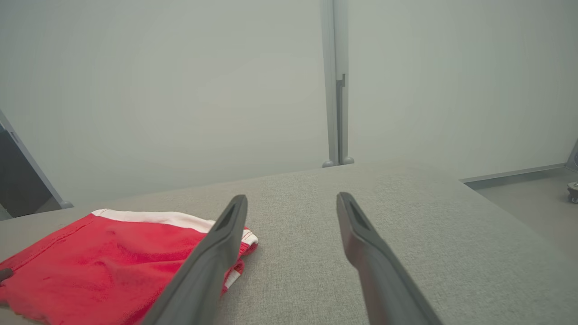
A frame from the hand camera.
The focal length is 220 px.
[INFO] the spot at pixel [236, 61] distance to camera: 58.8 cm
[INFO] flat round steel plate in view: NO
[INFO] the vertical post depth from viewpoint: 64.4 cm
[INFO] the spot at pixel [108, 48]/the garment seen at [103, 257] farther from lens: the spot at pixel [108, 48]
